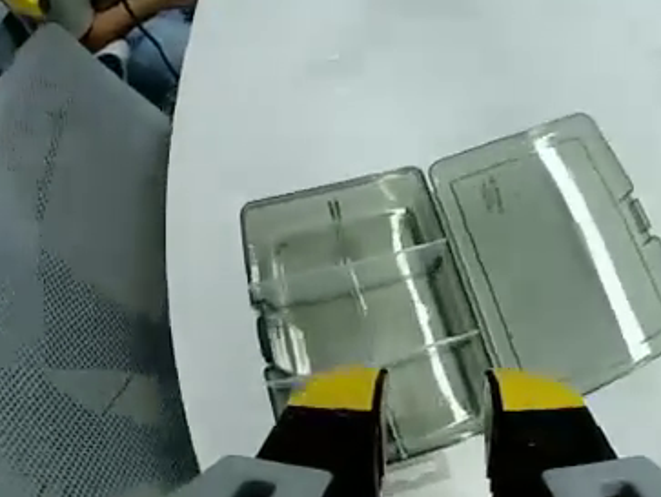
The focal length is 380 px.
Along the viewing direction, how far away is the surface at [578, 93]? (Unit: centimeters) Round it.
29 centimeters
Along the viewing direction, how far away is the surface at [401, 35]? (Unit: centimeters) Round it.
34 centimeters
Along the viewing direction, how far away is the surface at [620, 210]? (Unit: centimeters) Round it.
18 centimeters
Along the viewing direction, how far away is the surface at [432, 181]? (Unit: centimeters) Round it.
23 centimeters
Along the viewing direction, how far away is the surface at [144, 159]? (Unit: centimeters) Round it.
31 centimeters
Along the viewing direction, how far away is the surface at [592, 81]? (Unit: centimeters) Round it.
30 centimeters
